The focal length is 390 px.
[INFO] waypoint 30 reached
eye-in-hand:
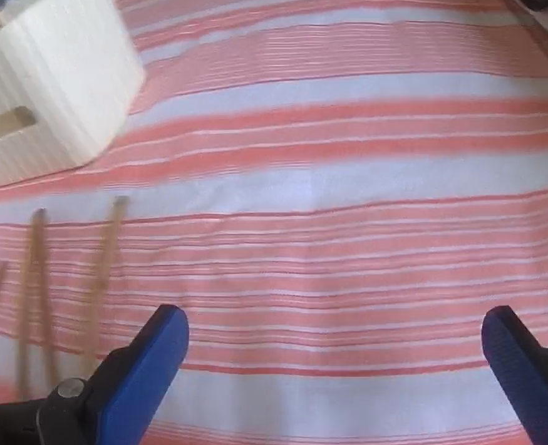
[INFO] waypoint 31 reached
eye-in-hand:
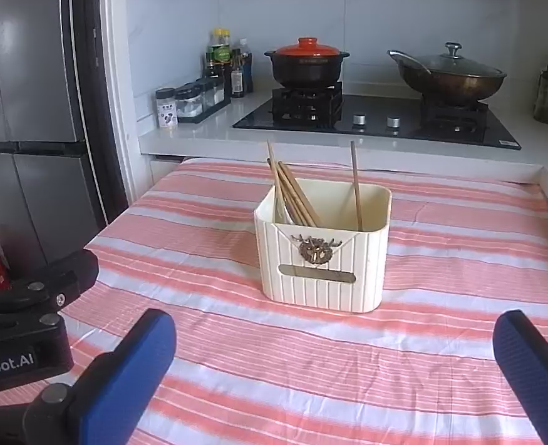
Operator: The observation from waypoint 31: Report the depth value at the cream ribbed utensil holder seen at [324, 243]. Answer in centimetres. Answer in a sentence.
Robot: Seen from the camera, the cream ribbed utensil holder seen at [324, 243] lies at a depth of 44 centimeters.
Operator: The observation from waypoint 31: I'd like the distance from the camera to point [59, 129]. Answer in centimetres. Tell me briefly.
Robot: The z-distance from the camera to point [59, 129] is 101 centimeters.
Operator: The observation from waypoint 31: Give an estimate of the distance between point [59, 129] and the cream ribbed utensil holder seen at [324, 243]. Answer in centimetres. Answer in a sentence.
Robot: The vector from point [59, 129] to the cream ribbed utensil holder seen at [324, 243] has a length of 96 centimeters.
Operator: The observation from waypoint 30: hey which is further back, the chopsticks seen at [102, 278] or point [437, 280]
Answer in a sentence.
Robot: Of the chopsticks seen at [102, 278] and point [437, 280], the more remote from the camera is the chopsticks seen at [102, 278].
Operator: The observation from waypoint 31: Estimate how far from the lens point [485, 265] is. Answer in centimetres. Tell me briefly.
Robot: Point [485, 265] sits 52 centimeters from the camera.
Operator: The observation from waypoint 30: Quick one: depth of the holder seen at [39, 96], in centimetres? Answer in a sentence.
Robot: The holder seen at [39, 96] lies at roughly 21 centimeters from the camera.
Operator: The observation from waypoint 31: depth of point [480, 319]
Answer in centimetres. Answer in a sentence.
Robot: Seen from the camera, point [480, 319] lies at a depth of 43 centimeters.
